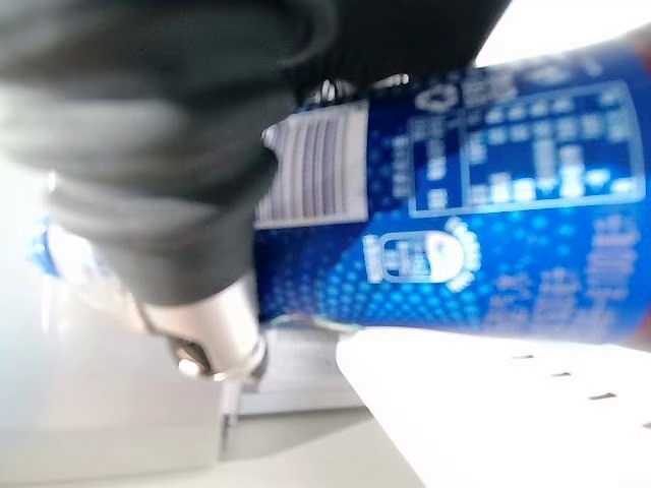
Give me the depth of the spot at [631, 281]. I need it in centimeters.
Around 6.4 cm.

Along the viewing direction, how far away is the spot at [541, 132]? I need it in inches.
Looks like 2.6 in.

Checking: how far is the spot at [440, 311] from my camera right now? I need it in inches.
The camera is 3.2 in from the spot at [440, 311].

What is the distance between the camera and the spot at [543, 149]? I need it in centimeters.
The depth is 6.6 cm.

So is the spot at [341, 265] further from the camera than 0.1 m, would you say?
no

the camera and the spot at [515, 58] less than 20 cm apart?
yes

